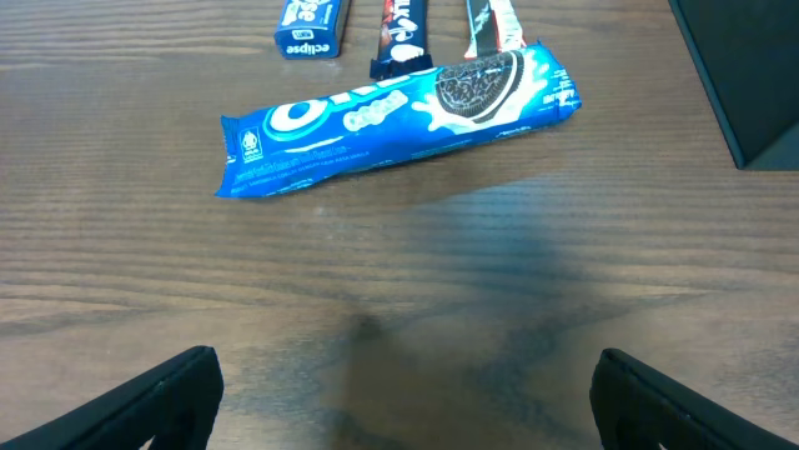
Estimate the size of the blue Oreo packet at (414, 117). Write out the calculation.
Actual span ≈ 17.0 cm
Opposite edges: (228, 160), (571, 81)
Span in pixels = √((571 − 228)² + (160 − 81)²) = 352 px
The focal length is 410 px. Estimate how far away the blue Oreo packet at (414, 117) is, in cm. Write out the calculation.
Depth = focal length × actual span ÷ span in pixels = 410 × 17.0 ÷ 352 = 19.8 cm
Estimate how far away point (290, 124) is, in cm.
19.3
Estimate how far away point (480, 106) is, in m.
0.194
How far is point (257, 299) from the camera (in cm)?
19.4
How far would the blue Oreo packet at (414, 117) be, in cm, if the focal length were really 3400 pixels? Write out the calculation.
Depth = focal length × actual span ÷ span in pixels = 3400 × 17.0 ÷ 352 = 164.2 cm
